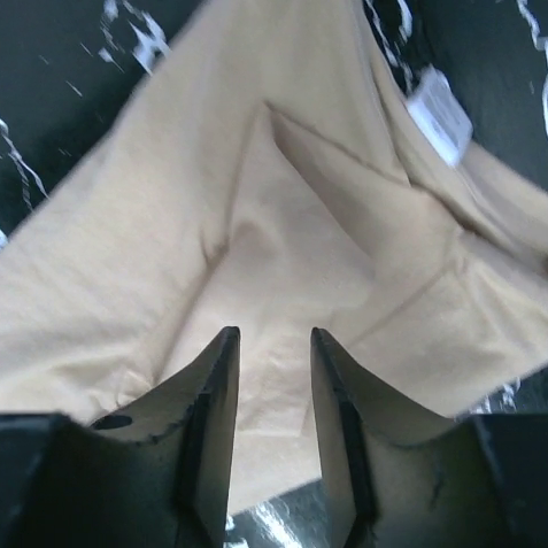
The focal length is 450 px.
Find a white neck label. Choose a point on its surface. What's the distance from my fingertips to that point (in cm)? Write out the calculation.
Where the fingertips would meet: pixel (273, 339), depth ~ 14.9 cm
White neck label: pixel (438, 106), depth ~ 18.1 cm
Forward = object depth - fingertip depth = 18.1 - 14.9 = 3.2 cm
Right of the fingertips ~ 6.6 cm
Down from the fingertips ~ -9.0 cm
Straight-line distance = sqrt(forward**2 + right**2 + down**2) = sqrt(3.2**2 + 6.6**2 + (-9.0)**2) = 11.6 cm
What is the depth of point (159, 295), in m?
0.240
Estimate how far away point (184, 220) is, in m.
0.223
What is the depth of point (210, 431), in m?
0.084
